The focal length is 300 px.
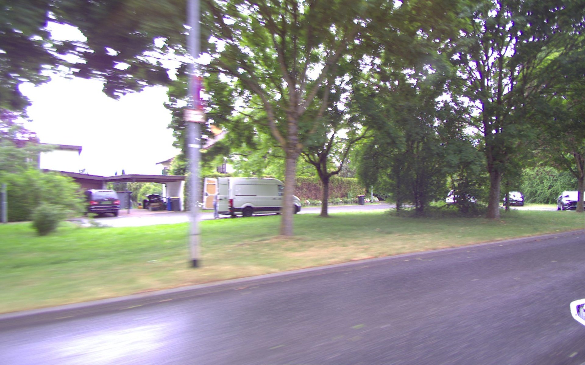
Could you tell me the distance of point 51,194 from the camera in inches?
452

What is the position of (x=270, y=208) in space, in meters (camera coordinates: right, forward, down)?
(-1.63, 19.82, 1.53)

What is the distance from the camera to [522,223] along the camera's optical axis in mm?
11598

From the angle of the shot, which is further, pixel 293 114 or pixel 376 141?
pixel 376 141

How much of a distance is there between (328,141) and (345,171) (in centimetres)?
2229

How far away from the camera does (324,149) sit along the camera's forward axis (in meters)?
16.2

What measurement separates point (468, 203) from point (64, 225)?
1961cm

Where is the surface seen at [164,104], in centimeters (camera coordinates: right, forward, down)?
(-413, 949, -244)

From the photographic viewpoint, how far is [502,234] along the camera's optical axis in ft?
28.8

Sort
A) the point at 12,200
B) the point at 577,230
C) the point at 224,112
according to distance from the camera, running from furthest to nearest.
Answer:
the point at 12,200 → the point at 577,230 → the point at 224,112

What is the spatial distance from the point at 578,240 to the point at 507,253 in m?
3.80

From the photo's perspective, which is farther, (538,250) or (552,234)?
(552,234)

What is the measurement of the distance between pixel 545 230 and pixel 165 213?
19.4 m

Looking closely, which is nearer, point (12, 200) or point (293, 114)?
point (293, 114)

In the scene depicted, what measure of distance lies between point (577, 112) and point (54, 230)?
2238 centimetres

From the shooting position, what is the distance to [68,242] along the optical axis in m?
7.95

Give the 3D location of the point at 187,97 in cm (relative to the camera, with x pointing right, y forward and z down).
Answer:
(-175, 488, -137)

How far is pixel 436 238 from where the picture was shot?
7.84 m

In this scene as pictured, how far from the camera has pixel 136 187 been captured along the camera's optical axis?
1562 inches

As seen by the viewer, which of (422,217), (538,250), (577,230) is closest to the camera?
(538,250)

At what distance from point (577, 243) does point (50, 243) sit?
14.0m

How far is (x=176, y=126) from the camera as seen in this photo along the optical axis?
9.70 m

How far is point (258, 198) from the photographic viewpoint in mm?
19250
